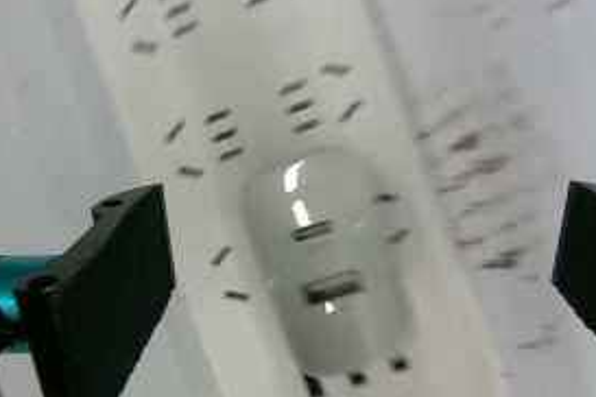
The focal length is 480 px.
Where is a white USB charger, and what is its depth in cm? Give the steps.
Pixel: (326, 260)
Opposite edges: (298, 157), (370, 361)
Apparent size = sqrt((370 - 298)^2 + (361 - 157)^2) = 216 px
Actual size: about 6.7 cm
Depth = focal length * actual size / apparent size = 480 * 6.7 / 216 = 14.9 cm
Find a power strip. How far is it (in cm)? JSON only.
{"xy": [247, 112], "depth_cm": 14.8}
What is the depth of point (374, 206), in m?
0.147
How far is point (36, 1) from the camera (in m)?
0.178
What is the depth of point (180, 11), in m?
0.148
